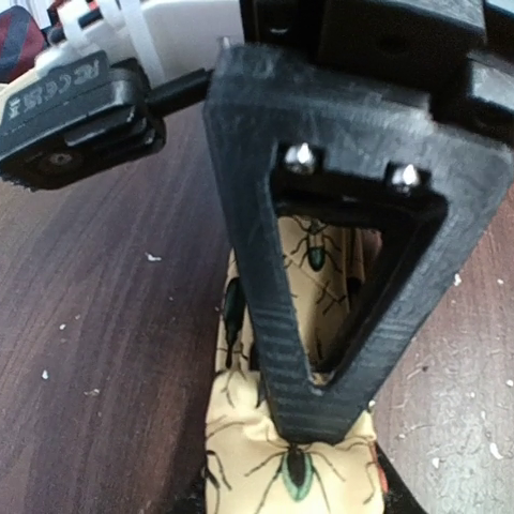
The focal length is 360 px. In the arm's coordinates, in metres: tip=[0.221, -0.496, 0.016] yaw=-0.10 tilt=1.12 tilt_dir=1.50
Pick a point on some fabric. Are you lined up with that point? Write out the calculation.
Fabric: at (258, 473)
Where the gripper would land if lowered straight down: (296, 454)
Gap right in the image: about -0.007 m
Gap up in the image: about -0.009 m
Image right, in the arm's axes = (cos(yaw), sin(yaw)) = (cos(-0.10), sin(-0.10)) = (0.995, -0.100)
Image up, in the arm's axes = (-sin(yaw), cos(yaw)) = (0.100, 0.995)
Move = gap right * image right + gap up * image up = -0.007 * (0.995, -0.100) + (-0.009) * (0.100, 0.995) = (-0.008, -0.008) m
New position = tip + move = (0.221, -0.496) + (-0.008, -0.008) = (0.213, -0.504) m
Length of the move = sqrt((-0.008)^2 + (-0.008)^2) = 0.011 m
Lined up (within 0.02 m)? 0.011 < 0.02, so yes
